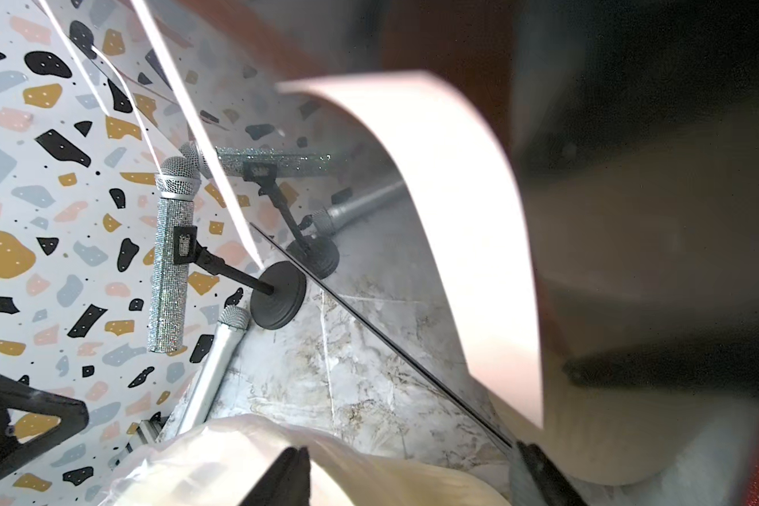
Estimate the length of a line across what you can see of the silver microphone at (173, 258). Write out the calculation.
Physical span ≈ 23.4 cm
Edges: (169, 351), (179, 156)
Span in the image = √((179 - 169)² + (351 - 156)²) = 195 px
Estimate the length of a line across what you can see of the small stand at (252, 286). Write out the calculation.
Physical span ≈ 20.0 cm
Edges: (173, 256), (300, 304)
Span in the image = √((300 - 173)² + (304 - 256)²) = 136 px
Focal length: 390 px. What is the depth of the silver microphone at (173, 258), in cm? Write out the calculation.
Distance = focal length · physical span / span in the image = 390 · 23.4 / 195 = 46.8 cm
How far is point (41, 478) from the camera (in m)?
0.609
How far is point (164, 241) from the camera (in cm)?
48.3
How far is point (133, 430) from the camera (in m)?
0.695
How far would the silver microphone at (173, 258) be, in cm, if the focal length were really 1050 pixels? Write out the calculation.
Distance = focal length · physical span / span in the image = 1050 · 23.4 / 195 = 126.0 cm
